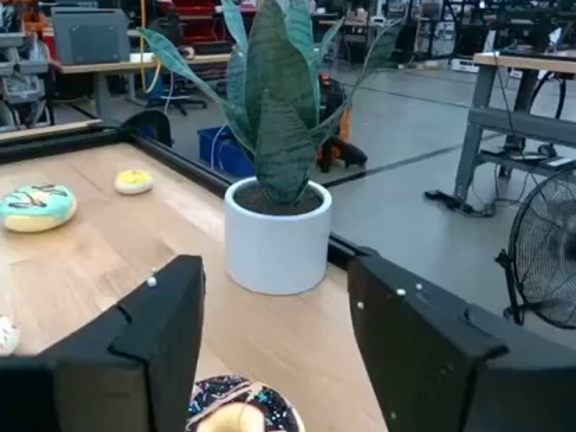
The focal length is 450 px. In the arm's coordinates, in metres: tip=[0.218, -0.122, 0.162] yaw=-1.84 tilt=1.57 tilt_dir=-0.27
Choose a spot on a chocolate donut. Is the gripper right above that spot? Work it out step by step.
Chocolate donut: pixel (235, 409)
Going straight down, the gripper lands: below the image
Offset right in the image ~ -0.011 m
Offset up in the image ~ 0.090 m
Image right, in the arm's axes = (cos(yaw), sin(yaw)) = (cos(-1.84), sin(-1.84)) = (-0.266, -0.964)
Image up, in the arm's axes = (-sin(yaw), cos(yaw)) = (0.964, -0.266)
Move = offset right * image right + offset up * image up = -0.011 * (-0.266, -0.964) + 0.090 * (0.964, -0.266) = (0.090, -0.013) m
Goal = tip + move = (0.218, -0.122) + (0.090, -0.013) = (0.308, -0.135) m
Distance to move = sqrt(0.090**2 + (-0.013)**2) = 0.091 m
Lined up (within 0.02 m)? 0.091 >= 0.02, so no
